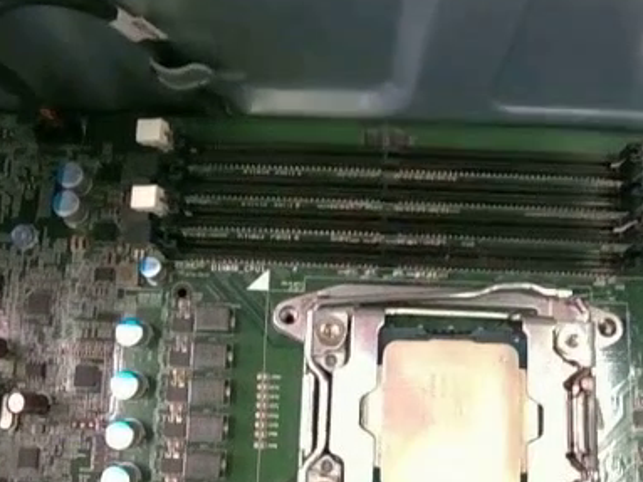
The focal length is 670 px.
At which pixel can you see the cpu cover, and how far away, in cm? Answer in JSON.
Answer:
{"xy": [326, 398], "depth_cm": 18.5}

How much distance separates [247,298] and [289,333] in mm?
17

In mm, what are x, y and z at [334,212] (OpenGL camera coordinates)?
(4, 8, -201)

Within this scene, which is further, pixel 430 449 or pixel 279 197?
pixel 279 197

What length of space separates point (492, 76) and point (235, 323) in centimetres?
10.1

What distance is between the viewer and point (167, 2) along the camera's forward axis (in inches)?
6.52

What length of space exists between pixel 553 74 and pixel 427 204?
0.050 meters

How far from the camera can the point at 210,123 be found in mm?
212

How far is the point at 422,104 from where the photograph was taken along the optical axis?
205mm

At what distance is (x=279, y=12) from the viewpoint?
0.552 ft

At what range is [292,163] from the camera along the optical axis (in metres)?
0.207

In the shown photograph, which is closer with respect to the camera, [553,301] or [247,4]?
[247,4]

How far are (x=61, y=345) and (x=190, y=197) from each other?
0.190 ft

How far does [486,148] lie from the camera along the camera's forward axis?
0.208 m

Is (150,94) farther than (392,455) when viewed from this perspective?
Yes

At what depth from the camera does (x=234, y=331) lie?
19.5 centimetres

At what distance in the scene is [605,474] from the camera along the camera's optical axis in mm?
182

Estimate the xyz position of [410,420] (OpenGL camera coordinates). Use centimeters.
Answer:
(2.5, -4.9, -18.0)
